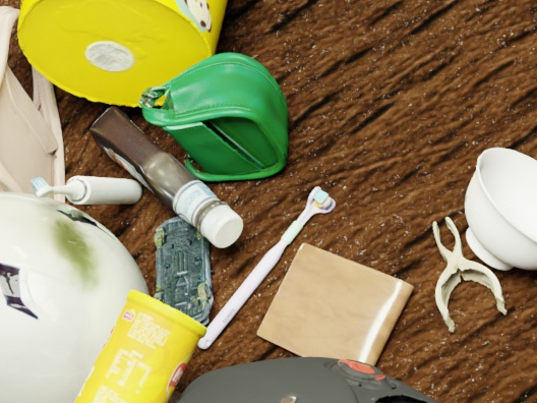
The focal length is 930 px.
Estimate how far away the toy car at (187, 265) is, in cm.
90.8
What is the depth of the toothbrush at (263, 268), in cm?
88.6
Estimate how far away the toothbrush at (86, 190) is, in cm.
86.8
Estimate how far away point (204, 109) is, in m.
0.855
